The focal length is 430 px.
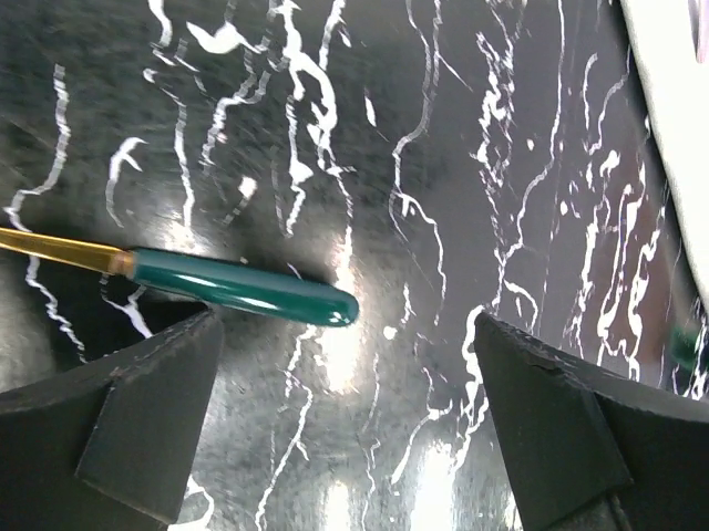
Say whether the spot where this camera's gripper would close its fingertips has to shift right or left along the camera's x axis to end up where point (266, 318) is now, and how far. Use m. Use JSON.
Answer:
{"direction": "left", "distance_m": 0.032}

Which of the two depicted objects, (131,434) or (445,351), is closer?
(131,434)

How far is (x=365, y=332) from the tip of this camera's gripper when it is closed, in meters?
0.042

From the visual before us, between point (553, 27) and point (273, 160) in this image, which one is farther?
point (553, 27)

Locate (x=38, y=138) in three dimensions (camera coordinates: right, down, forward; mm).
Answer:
(-88, -36, 119)

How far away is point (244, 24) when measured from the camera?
14.3 centimetres

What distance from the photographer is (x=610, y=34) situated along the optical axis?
0.250 m

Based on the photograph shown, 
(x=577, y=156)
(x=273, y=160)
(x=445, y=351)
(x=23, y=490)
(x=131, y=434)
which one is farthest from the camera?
(x=577, y=156)

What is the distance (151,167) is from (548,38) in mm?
206

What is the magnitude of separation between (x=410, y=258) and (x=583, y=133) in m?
0.142

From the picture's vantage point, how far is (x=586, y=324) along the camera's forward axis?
0.940 ft

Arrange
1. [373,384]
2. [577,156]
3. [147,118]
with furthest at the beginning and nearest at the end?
[577,156] > [373,384] > [147,118]

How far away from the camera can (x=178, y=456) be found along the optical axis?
116 mm

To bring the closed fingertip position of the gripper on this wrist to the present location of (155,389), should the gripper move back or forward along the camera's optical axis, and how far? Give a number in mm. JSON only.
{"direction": "back", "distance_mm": 48}

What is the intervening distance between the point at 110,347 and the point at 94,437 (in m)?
0.067

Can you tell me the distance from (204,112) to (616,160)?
25.5 centimetres

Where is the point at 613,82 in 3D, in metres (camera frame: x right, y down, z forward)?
(0.156, -0.114, 0.259)

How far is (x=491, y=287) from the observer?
0.752 ft

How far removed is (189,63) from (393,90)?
8.0 cm

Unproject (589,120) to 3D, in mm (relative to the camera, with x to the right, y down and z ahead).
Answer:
(138, -88, 252)

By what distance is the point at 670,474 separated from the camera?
62 mm

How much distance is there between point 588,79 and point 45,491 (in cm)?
29.3

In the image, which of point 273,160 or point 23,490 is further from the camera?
point 273,160

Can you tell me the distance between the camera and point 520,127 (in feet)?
0.726

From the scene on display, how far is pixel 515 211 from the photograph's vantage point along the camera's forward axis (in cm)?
23.0

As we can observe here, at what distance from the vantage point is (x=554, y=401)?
9.6 cm

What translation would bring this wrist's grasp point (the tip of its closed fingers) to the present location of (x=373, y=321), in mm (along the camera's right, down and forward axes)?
(10, 4, 42)
